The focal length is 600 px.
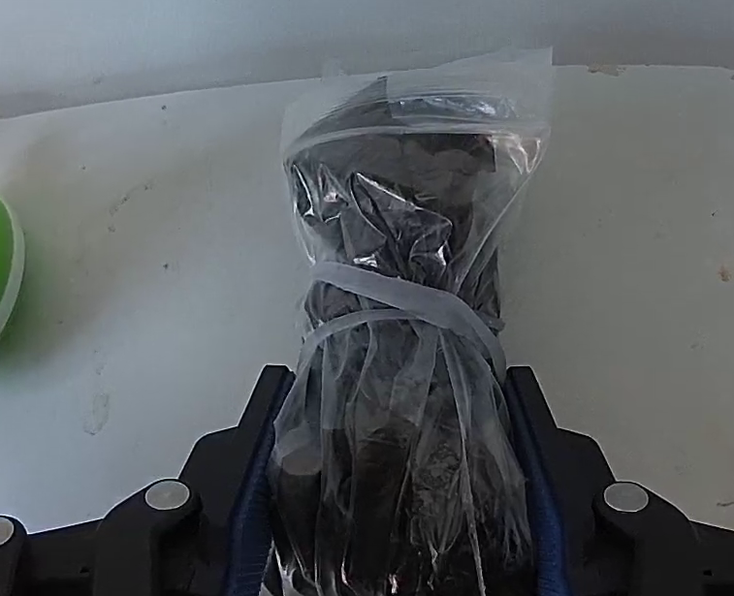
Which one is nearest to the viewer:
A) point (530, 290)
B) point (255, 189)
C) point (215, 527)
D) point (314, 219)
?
point (215, 527)

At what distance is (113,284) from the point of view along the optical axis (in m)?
0.16

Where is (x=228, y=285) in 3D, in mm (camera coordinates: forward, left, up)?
(158, 37, 3)

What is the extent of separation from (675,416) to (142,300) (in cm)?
14.1

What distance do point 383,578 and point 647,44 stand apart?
0.18 metres

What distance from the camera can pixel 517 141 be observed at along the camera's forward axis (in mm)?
102

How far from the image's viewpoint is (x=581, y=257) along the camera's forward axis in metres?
0.15

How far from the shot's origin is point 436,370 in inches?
3.84

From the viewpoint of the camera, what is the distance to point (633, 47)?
0.568 feet

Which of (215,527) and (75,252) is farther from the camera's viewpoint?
(75,252)

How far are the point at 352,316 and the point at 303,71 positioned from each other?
11.9 centimetres

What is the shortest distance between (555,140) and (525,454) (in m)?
0.10

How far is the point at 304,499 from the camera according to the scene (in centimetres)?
9.0

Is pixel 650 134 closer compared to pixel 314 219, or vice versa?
pixel 314 219

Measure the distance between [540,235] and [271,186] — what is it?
0.253ft

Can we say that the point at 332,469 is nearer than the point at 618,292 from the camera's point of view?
Yes

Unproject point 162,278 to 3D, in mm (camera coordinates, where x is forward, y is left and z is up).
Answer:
(162, 58, 5)

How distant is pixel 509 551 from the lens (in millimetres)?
82

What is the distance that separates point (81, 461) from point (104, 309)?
4.4 cm

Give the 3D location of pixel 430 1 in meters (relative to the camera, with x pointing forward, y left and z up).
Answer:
(0.167, -0.019, 0.090)

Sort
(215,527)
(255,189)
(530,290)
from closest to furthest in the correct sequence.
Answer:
(215,527), (530,290), (255,189)

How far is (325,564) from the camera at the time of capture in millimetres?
86

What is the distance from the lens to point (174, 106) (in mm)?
192
